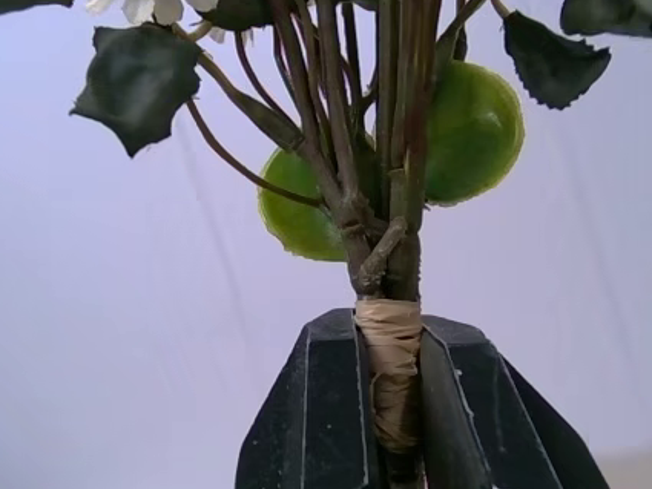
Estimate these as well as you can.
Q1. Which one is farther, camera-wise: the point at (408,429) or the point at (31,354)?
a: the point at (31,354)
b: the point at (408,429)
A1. a

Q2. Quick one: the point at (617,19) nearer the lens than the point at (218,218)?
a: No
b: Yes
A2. b

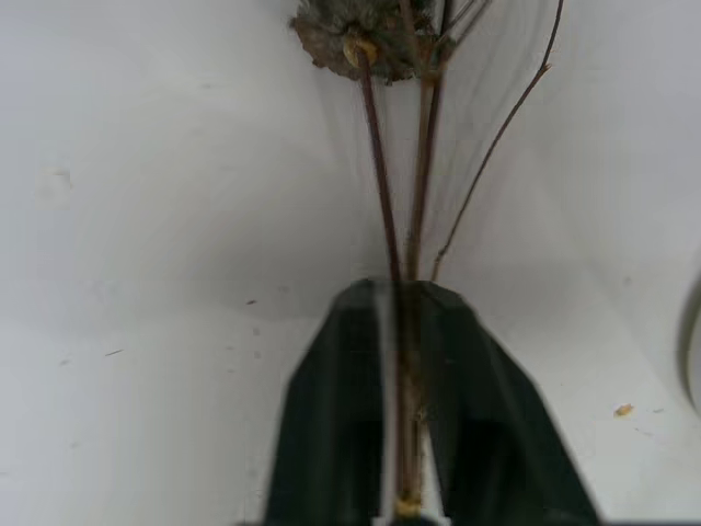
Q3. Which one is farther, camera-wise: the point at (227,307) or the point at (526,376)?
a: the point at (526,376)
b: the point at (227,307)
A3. b

